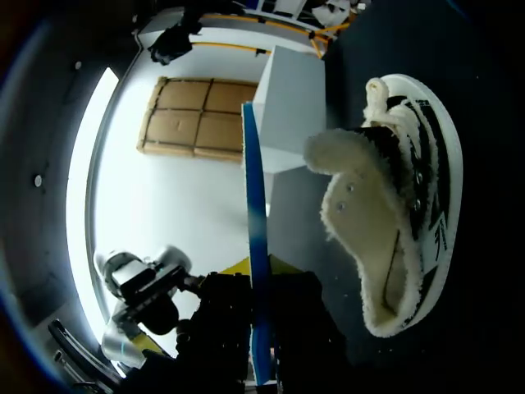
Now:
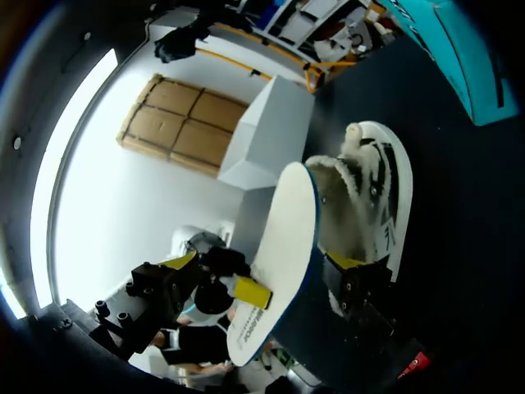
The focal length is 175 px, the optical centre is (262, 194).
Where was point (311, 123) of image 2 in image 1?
[326, 90]
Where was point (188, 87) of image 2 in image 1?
[196, 81]
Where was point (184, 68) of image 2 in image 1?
[187, 64]
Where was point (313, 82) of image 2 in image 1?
[323, 49]
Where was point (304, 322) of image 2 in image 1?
[340, 323]
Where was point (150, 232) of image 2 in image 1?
[188, 230]
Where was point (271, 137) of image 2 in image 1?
[283, 114]
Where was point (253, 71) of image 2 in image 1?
[257, 51]
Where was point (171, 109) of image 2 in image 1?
[185, 107]
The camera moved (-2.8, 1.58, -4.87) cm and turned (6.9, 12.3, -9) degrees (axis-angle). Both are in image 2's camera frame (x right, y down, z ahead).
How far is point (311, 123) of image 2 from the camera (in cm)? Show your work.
In image 1: (326, 90)
Lens distortion: too large to triangulate
Depth by eye ≈ 44.1 cm
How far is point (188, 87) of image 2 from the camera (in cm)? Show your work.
In image 1: (196, 81)
Lens distortion: too large to triangulate
Depth by eye ≈ 137.8 cm
